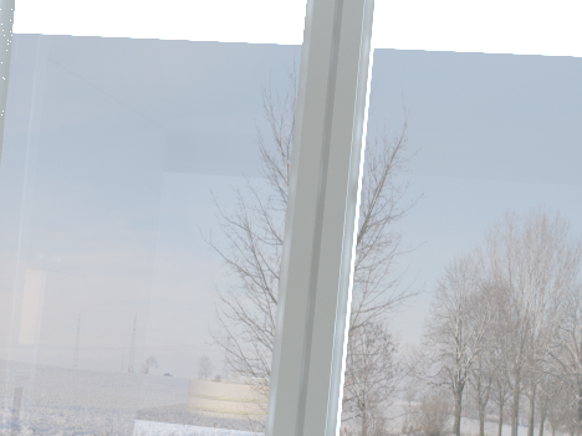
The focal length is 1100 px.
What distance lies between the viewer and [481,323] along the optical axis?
10.2 feet

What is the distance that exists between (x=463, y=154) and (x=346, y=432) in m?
0.88

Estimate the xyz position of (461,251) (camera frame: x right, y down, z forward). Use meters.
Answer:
(0.49, 0.10, 3.16)

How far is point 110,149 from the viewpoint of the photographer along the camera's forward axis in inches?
135

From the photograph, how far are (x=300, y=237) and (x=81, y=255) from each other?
2.28ft

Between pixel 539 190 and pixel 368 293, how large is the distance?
575 mm

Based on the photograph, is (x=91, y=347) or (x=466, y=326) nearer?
(x=466, y=326)

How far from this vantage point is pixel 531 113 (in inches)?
124

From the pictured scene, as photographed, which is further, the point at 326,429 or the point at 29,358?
the point at 29,358

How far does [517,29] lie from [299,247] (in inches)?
35.7

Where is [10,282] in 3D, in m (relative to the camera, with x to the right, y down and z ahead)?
(-0.86, 0.20, 3.45)

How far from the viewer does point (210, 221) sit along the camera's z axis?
10.9 feet

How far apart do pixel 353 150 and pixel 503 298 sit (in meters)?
0.62

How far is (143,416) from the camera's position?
3.31 m

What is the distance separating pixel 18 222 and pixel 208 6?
35.2 inches

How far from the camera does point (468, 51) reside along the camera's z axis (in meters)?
3.23

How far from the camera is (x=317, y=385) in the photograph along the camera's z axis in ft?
10.4

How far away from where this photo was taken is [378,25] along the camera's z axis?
10.8 ft

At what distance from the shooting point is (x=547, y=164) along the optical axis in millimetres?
3133

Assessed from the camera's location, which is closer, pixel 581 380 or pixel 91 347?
pixel 581 380

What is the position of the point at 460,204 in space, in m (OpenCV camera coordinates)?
(0.49, -0.04, 3.17)
